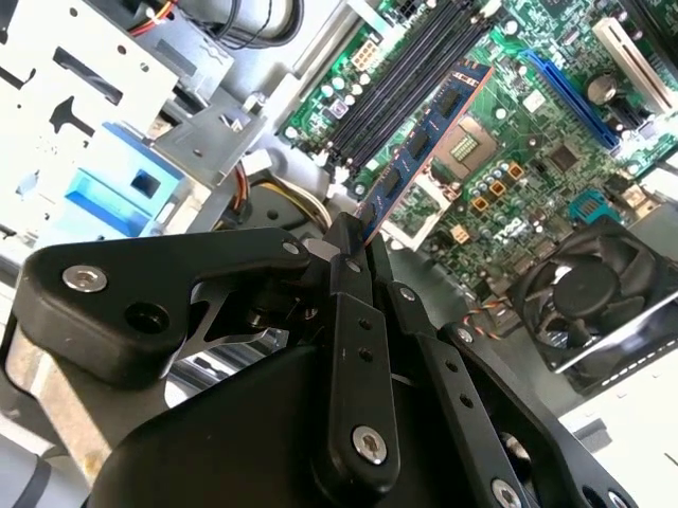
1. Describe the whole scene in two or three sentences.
A black robotic gripper reaches into an open computer case, holding a blue memory module near the slots of a green circuit board. A black fan sits on the right, and metal panels, cables and a light blue plastic part are on the left.
2. what depth is the spot at pixel (357, 188) at
Answer in meters.
The depth is 0.349 m.
3. Need depth of the ram near (424, 139) from the camera. Answer in meters.
Maybe 0.132 m.
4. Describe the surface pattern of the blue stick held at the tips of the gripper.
It has a row of dark rectangular chips along its blue surface.
5. How far back from the lens is the spot at pixel (447, 372)? Answer in meters.
Roughly 0.088 m from the viewpoint.
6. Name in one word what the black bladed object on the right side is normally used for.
Cooling
